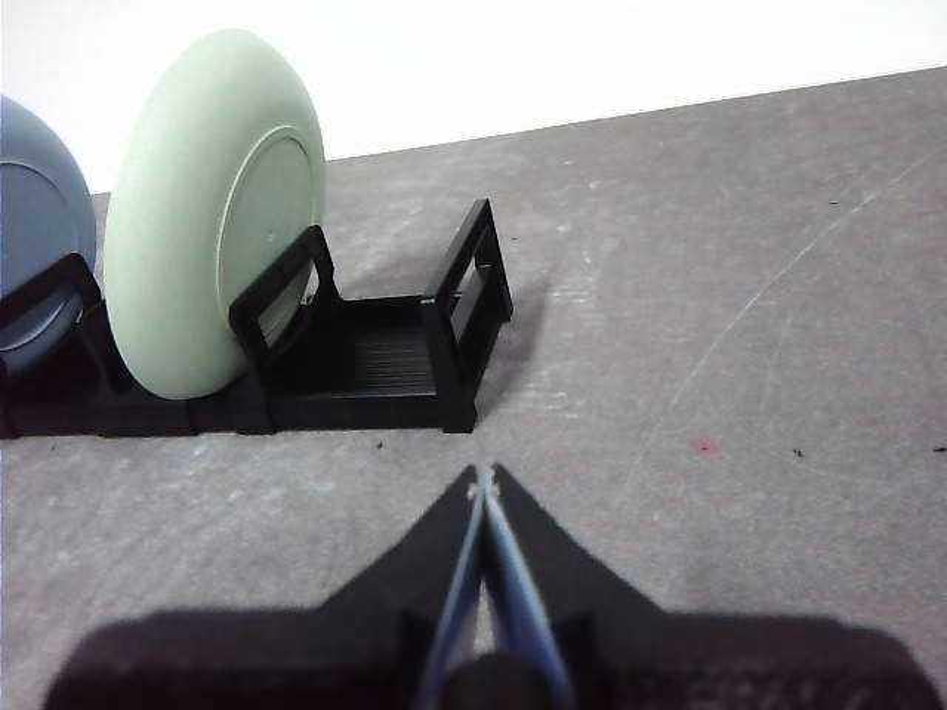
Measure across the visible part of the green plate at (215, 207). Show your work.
Physical size ≈ 17.1 cm
Edge pixels: (126, 363), (287, 62)
Size in pixels = √((287 − 126)² + (363 − 62)²) = 341 px
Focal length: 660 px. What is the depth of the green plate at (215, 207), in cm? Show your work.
Distance = focal length × physical size / size in pixels = 660 × 17.1 / 341 = 33.1 cm
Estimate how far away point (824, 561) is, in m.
0.237
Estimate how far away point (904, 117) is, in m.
0.553
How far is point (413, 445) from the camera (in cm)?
33.8
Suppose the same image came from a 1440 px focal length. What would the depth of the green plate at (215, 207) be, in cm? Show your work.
Distance = focal length × physical size / size in pixels = 1440 × 17.1 / 341 = 72.2 cm
